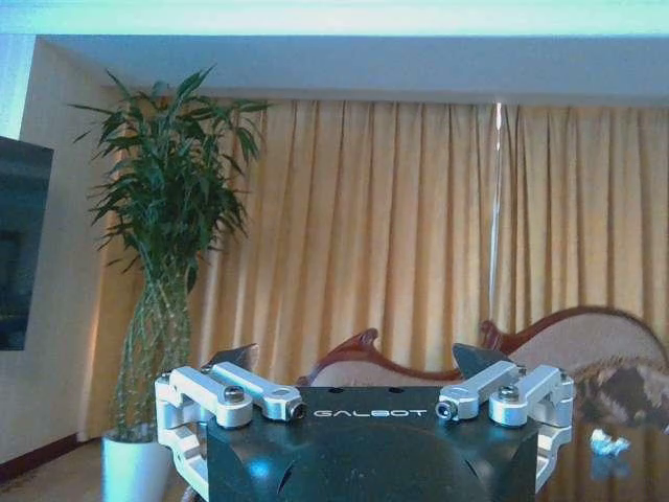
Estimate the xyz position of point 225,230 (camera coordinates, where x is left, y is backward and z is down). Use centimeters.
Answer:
(72.8, -267.1, -16.6)

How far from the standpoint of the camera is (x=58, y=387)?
238.3 centimetres

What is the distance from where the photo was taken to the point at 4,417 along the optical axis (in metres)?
2.06

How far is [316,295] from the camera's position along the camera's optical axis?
2566 mm

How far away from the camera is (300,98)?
2.72 meters

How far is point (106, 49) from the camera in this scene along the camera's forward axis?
2201 mm

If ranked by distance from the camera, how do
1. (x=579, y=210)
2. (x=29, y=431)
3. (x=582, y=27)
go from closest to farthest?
(x=582, y=27)
(x=29, y=431)
(x=579, y=210)

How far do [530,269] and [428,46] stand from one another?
4.631ft

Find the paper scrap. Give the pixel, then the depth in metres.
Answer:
[610,441], 0.624 metres

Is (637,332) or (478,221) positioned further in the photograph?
(478,221)

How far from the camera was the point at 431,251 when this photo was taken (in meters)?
2.54

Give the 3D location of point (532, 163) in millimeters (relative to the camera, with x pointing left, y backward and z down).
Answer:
(-1227, -2576, -582)

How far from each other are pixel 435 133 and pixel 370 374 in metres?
1.59

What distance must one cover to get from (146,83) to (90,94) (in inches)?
13.44

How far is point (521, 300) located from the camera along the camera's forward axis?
8.118 feet

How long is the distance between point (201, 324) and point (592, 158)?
2.66 meters

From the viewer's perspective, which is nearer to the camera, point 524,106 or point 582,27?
point 582,27

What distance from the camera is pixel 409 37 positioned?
1.91 m
